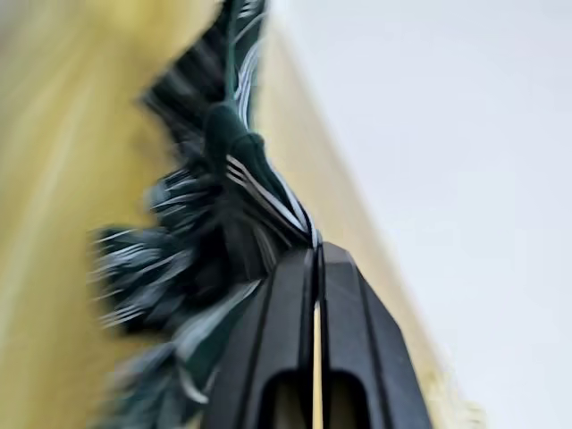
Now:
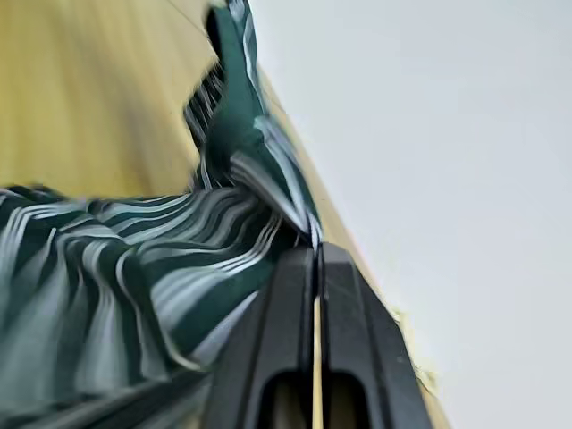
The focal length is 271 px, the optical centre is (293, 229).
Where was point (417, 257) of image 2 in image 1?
[500, 344]
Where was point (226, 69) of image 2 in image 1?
moved
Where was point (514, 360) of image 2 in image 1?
out of view
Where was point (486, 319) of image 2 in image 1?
out of view
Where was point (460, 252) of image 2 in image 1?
[552, 341]
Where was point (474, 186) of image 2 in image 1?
[560, 265]
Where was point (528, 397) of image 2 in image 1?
out of view
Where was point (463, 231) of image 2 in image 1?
[553, 316]
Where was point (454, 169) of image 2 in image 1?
[535, 246]
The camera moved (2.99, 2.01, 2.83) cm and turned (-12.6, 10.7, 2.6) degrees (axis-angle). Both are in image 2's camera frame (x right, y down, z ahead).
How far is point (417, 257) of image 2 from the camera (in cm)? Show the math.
Match in image 1: (500, 344)
Lens distortion: small
With the camera's turn undone = (500, 344) rotated by (12.6, -10.7, -2.6) degrees = (423, 263)
Disparity in x = 423 - 417 = 6 px, too small to triangulate
Estimated depth: about 71.6 cm
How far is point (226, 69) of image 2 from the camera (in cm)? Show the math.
Match in image 1: it moved, so can't triangulate
Estimated depth: about 16.6 cm
